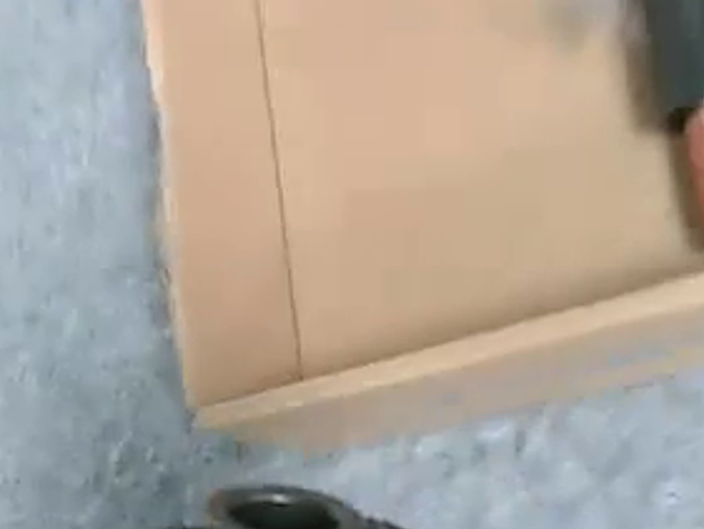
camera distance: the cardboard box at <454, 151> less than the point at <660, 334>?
nope
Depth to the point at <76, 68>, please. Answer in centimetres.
The depth of the point at <76, 68> is 36.6 cm.
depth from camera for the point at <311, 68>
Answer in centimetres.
The point at <311, 68> lies at roughly 31.5 cm from the camera.
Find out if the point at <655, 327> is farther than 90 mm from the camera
yep
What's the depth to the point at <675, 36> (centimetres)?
The estimated depth of the point at <675, 36> from the camera is 24.9 cm.
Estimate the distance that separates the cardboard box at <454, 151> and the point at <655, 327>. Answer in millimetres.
Taking depth into account, the cardboard box at <454, 151> and the point at <655, 327> are 92 mm apart.
